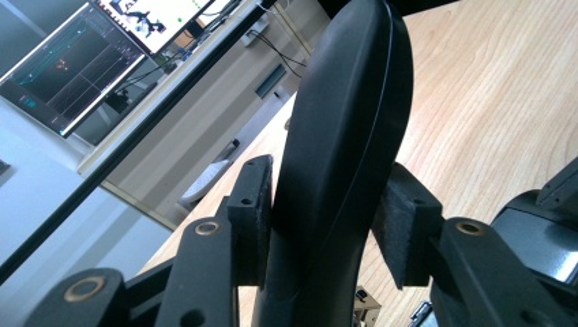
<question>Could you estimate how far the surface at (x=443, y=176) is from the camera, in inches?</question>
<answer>9.9</answer>
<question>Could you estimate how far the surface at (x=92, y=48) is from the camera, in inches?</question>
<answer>60.4</answer>
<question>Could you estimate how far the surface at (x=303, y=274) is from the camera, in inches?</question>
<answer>3.1</answer>
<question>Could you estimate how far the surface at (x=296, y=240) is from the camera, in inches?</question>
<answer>3.2</answer>
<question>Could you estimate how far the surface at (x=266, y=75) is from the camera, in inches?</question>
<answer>63.2</answer>
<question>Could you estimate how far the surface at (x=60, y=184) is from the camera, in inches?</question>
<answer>46.5</answer>
